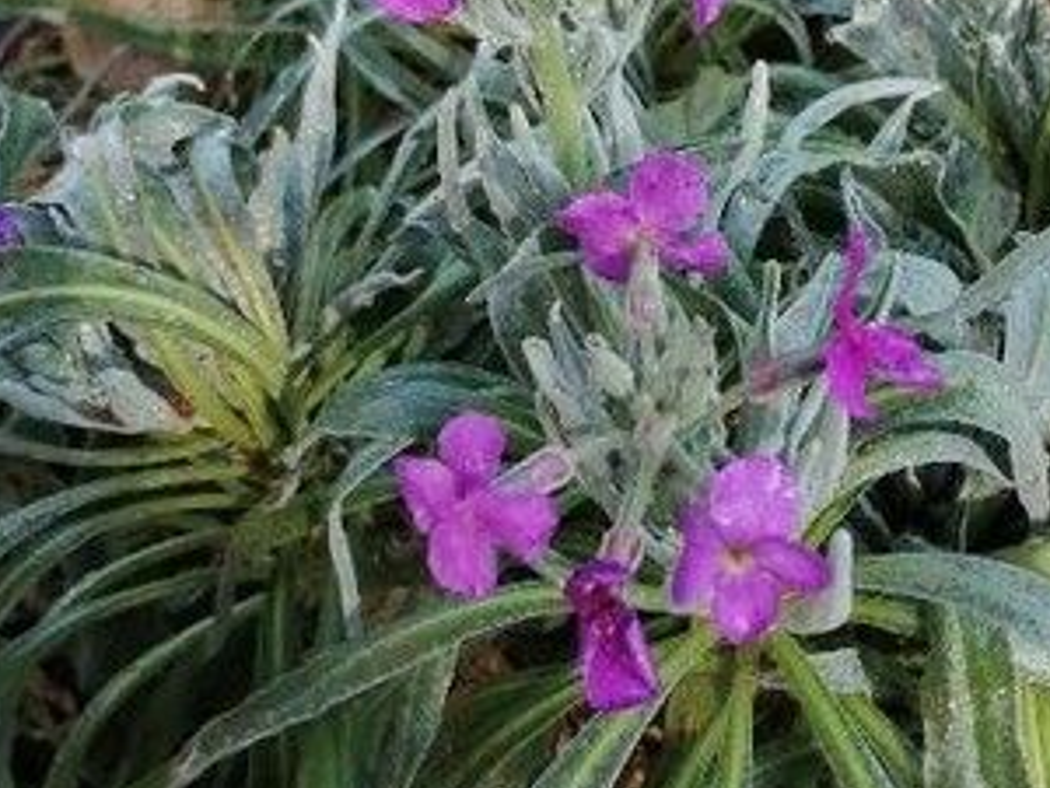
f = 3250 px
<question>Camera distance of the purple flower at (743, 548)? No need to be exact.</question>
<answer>16 inches</answer>
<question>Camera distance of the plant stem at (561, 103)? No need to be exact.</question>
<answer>19 inches</answer>
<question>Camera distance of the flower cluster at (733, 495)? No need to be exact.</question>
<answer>16 inches</answer>
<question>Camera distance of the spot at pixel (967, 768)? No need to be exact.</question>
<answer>19 inches</answer>
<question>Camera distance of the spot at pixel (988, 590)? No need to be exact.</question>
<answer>19 inches</answer>
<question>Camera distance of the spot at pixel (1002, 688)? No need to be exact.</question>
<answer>19 inches</answer>
